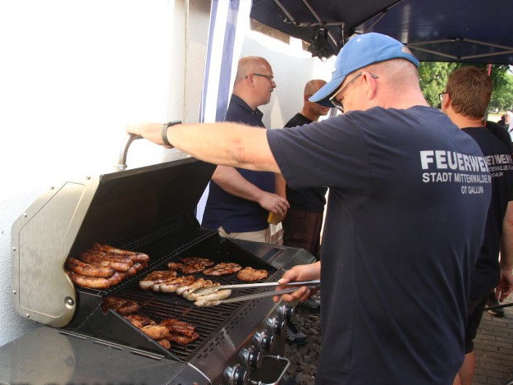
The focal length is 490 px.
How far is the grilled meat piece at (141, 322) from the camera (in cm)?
205.5
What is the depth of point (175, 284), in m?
2.39
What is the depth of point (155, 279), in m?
2.45
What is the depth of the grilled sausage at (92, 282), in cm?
198.5
